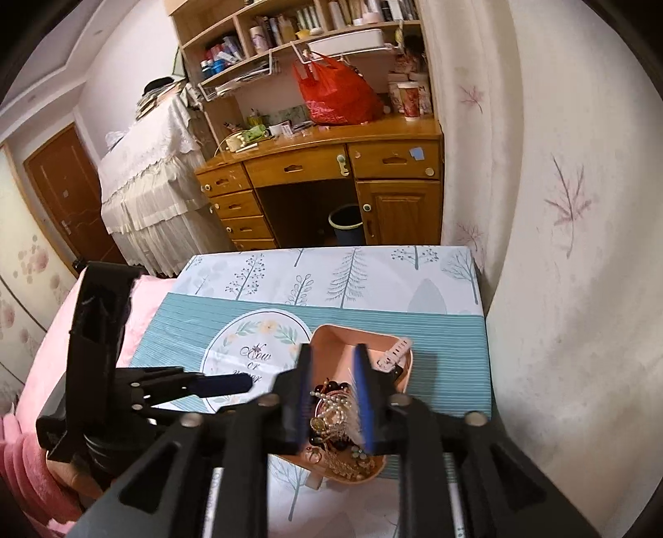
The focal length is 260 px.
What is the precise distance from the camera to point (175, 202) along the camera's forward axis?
3.844ft

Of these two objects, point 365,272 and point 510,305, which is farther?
point 365,272

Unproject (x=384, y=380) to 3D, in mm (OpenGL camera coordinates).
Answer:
(21, -38, -95)

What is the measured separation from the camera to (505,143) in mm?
252

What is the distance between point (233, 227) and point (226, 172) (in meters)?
0.362

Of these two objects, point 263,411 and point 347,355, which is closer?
point 263,411

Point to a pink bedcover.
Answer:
(50, 356)

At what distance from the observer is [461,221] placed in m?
0.570

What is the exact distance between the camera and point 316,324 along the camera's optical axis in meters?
0.383

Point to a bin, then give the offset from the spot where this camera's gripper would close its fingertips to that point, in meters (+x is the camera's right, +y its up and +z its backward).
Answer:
(346, 224), offset (0.074, 0.364, -1.200)

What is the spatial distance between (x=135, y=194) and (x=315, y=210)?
49.70 inches

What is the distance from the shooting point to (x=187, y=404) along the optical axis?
328 millimetres

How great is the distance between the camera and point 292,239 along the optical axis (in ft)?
4.768

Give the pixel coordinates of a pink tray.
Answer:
(332,337)

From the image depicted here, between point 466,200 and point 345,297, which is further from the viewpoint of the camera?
point 466,200

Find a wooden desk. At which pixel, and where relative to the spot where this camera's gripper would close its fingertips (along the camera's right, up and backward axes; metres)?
(332,162), offset (-0.002, 0.511, -0.767)

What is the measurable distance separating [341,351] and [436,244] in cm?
86.3

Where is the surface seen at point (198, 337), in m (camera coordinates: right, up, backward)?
(-0.250, -0.098, -0.419)

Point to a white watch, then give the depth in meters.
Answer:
(394, 356), 0.263 meters

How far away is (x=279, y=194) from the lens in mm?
1269

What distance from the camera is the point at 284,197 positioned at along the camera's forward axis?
130.8 centimetres

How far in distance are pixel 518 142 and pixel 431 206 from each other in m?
0.700
